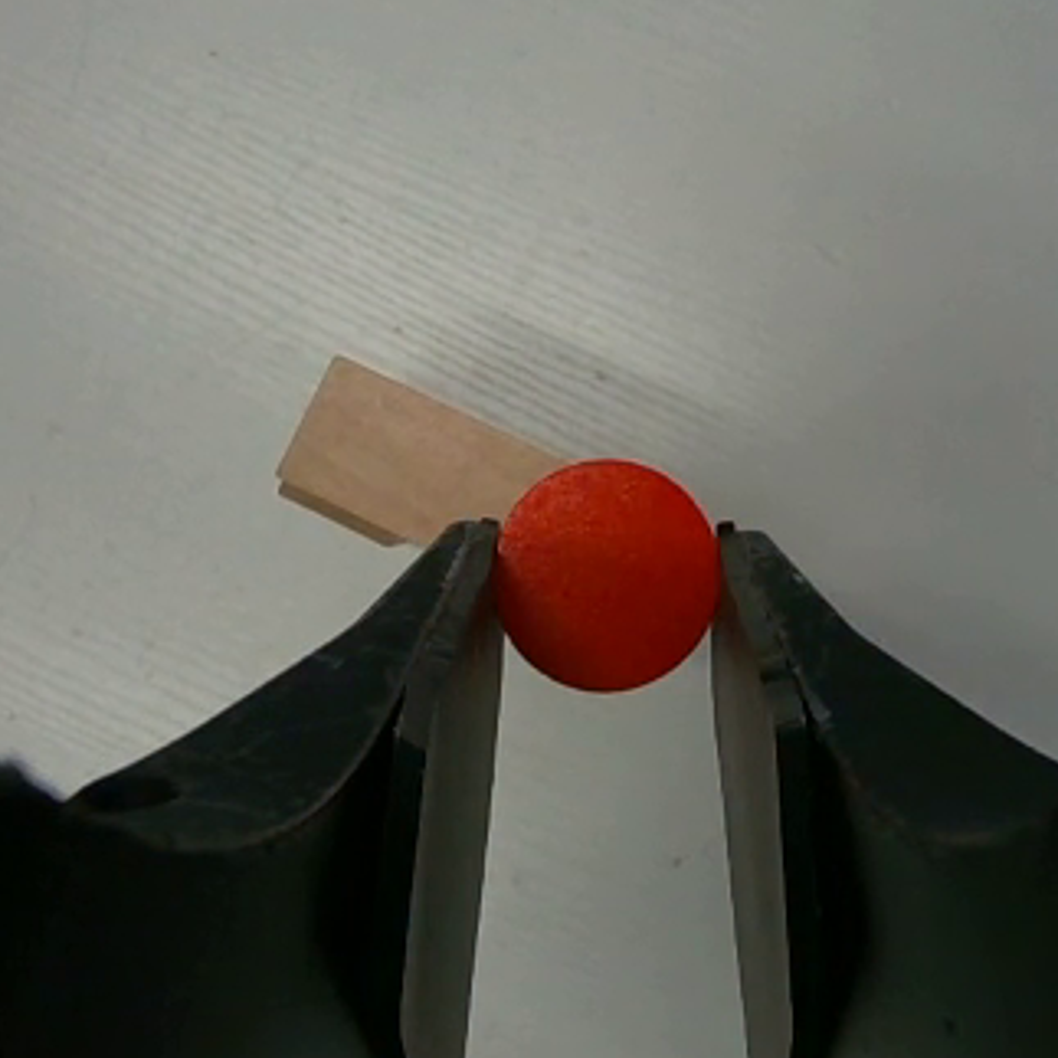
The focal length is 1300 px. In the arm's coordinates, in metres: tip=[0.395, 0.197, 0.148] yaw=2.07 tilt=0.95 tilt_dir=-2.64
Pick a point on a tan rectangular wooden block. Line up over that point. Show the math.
Tan rectangular wooden block: pixel (388, 460)
Going straight down, the gripper lands at: (604, 555)
Error right in the picture ≈ -0.041 m
Error up in the picture ≈ 0.013 m
Picture right, in the arm's axes = (cos(yaw), sin(yaw)) = (cos(2.07), sin(2.07)) = (-0.479, 0.878)
Picture up, in the arm's axes = (-sin(yaw), cos(yaw)) = (-0.878, -0.479)
Move = error right × picture right + error up × picture up = -0.041 × (-0.479, 0.878) + 0.013 × (-0.878, -0.479) = (0.008, -0.042) m
New position = tip + move = (0.395, 0.197) + (0.008, -0.042) = (0.403, 0.155) m
Length of the move = √(0.008² + (-0.042)²) = 0.043 m
Lined up before the move (within 0.02 m)? 0.043 ≥ 0.02, so no
